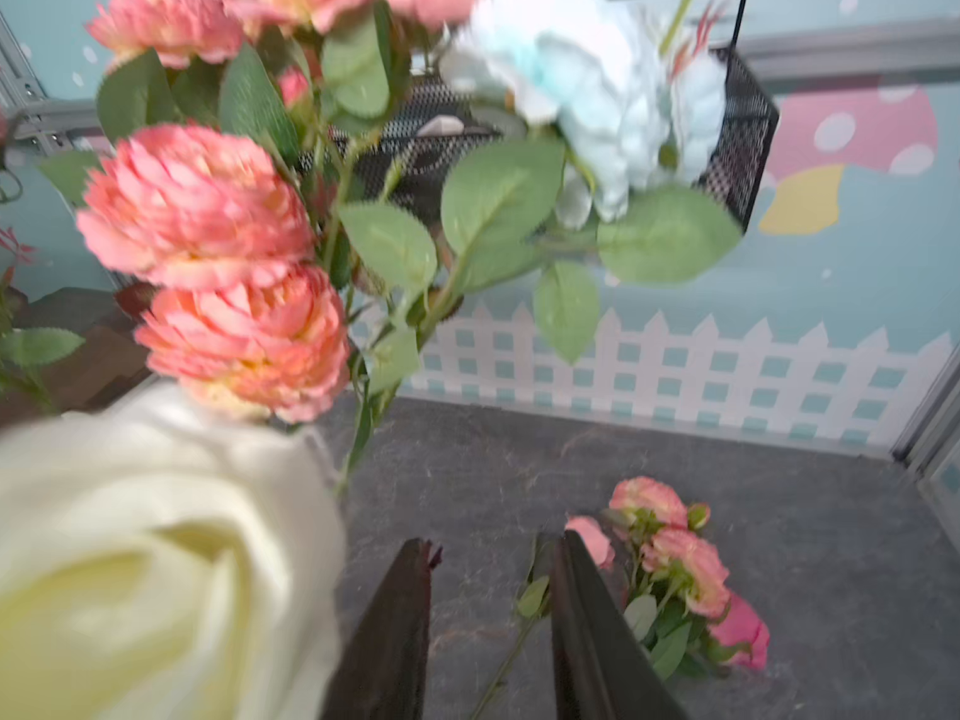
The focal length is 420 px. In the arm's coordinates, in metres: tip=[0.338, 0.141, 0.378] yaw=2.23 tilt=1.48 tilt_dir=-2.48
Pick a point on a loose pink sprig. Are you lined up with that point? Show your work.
Loose pink sprig: at (685, 566)
Where the gripper would land if it went straight down: below the picture
Error right in the picture ≈ 0.161 m
Error up in the picture ≈ 0.174 m
Picture right, in the arm's axes = (cos(yaw), sin(yaw)) = (cos(2.23), sin(2.23)) = (-0.612, 0.790)
Picture up, in the arm's axes = (-sin(yaw), cos(yaw)) = (-0.790, -0.612)
Move = error right × picture right + error up × picture up = 0.161 × (-0.612, 0.790) + 0.174 × (-0.790, -0.612) = (-0.236, 0.021) m
Goal = tip + move = (0.338, 0.141) + (-0.236, 0.021) = (0.102, 0.162) m
Length of the move = √((-0.236)² + 0.021²) = 0.237 m
Lined up (within 0.02 m)? 0.237 ≥ 0.02, so no
